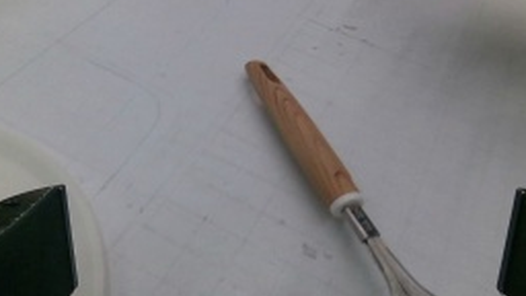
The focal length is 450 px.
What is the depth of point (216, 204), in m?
0.237
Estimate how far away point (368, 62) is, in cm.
32.6
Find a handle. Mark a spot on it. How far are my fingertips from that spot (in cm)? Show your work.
Where the fingertips would meet: at (280, 210), depth ≈ 11.4 cm
Handle: at (327, 175), depth ≈ 23.1 cm
Forward = object depth − fingertip depth = 23.1 − 11.4 = 11.7 cm
Right of the fingertips ≈ 3.4 cm
Down from the fingertips ≈ -1.0 cm
Straight-line distance = √(forward² + right² + down²) = √(11.7² + 3.4² + (-1.0)²) = 12.2 cm
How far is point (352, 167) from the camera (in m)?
0.264
